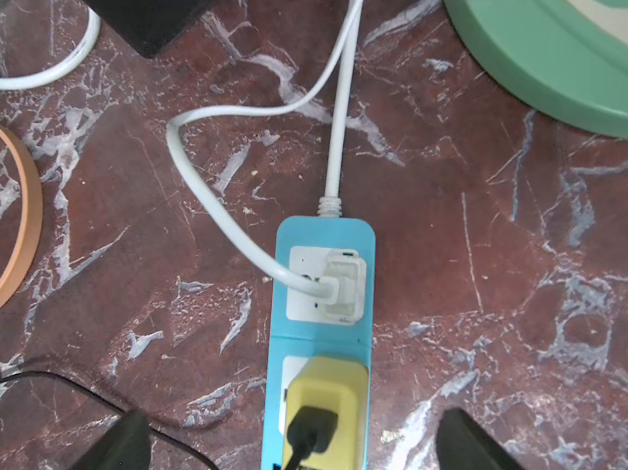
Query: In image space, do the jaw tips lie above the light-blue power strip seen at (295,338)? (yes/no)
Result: no
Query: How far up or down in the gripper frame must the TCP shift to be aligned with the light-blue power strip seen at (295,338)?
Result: down: 3.8 centimetres
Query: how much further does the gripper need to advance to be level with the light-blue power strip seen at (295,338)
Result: ~7.1 centimetres
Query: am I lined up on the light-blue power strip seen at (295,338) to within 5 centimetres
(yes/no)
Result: yes
